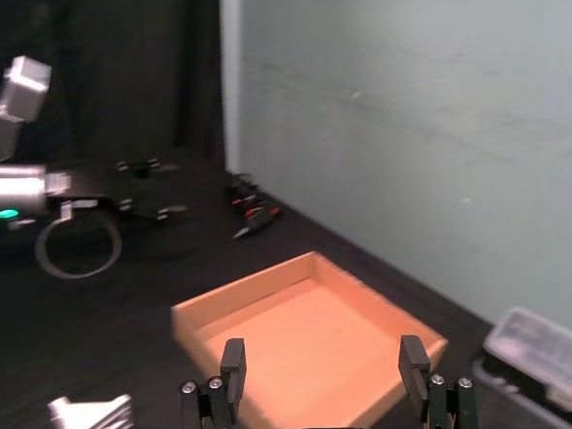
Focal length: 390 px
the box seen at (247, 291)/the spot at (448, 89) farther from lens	The spot at (448, 89)
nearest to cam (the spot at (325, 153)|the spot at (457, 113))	The spot at (457, 113)
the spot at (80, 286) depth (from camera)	0.465 metres
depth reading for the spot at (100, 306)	0.439 metres
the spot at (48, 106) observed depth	0.829 metres
